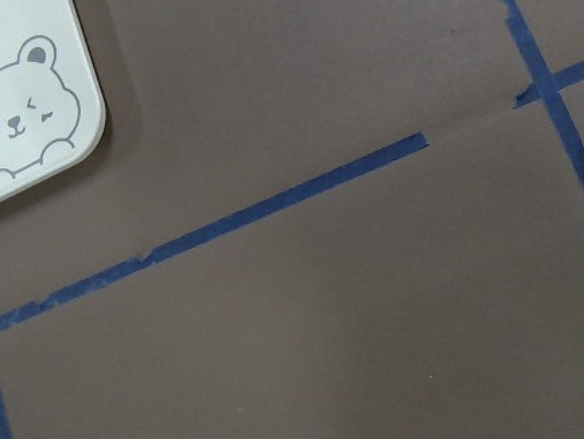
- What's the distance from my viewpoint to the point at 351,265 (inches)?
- approximately 14.3 inches
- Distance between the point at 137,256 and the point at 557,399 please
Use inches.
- approximately 10.3 inches
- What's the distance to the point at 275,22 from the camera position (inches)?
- approximately 15.3 inches
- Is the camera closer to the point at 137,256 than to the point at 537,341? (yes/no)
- no
